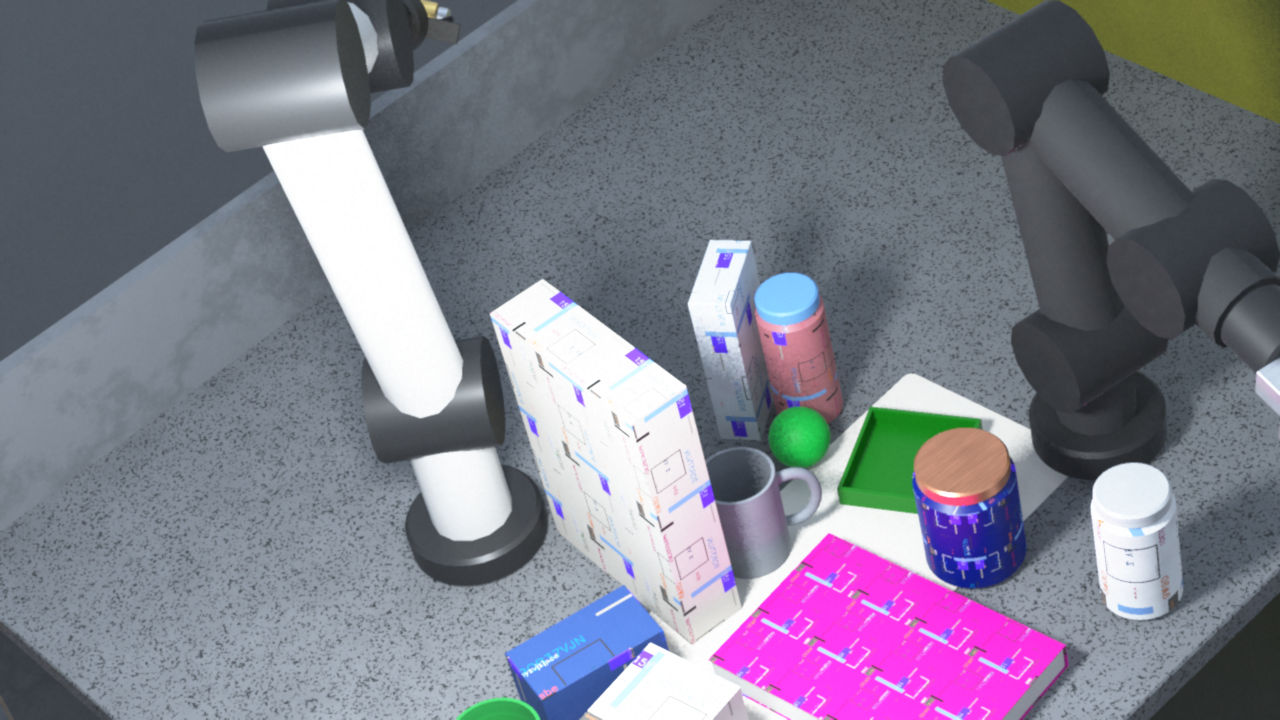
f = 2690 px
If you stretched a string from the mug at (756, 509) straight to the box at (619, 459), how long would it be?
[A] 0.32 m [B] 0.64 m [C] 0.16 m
[C]
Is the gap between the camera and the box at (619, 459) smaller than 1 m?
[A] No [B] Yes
[A]
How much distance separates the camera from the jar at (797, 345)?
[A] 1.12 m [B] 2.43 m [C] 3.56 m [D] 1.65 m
[B]
